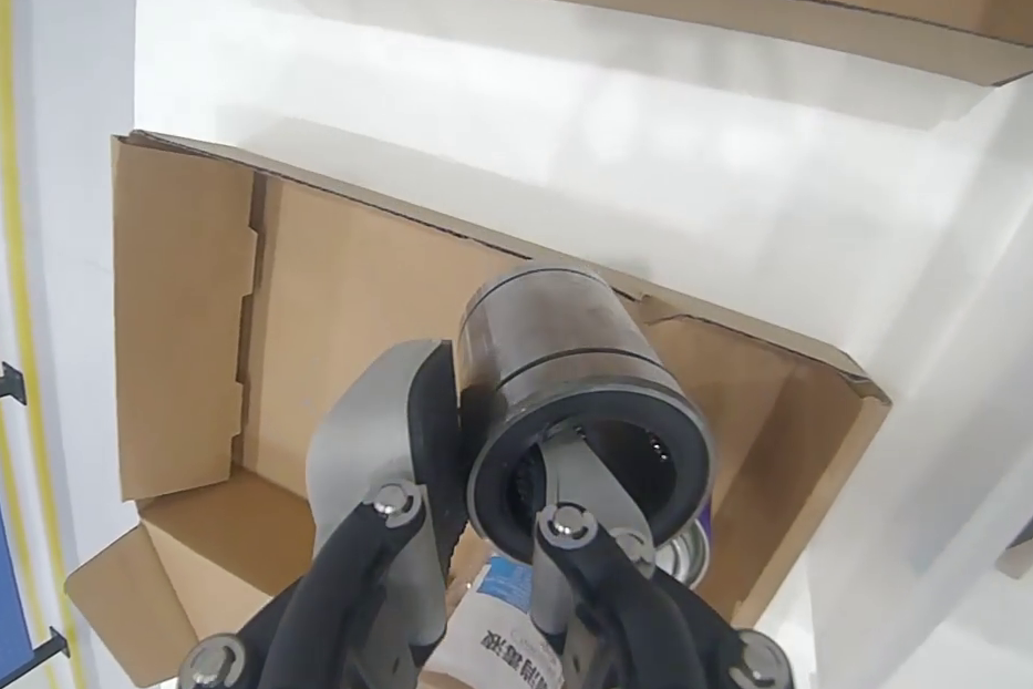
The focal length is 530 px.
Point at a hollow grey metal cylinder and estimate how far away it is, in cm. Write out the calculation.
Position in the image: (553, 351)
Opposite edges: (463, 417), (688, 399)
Apparent size = √((688 - 463)² + (417 - 399)²) = 226 px
Physical size ≈ 4.9 cm
Distance from the camera = focal length × physical size / apparent size = 530 × 4.9 / 226 = 11.5 cm
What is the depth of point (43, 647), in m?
2.501
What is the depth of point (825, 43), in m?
0.177
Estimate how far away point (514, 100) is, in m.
0.230
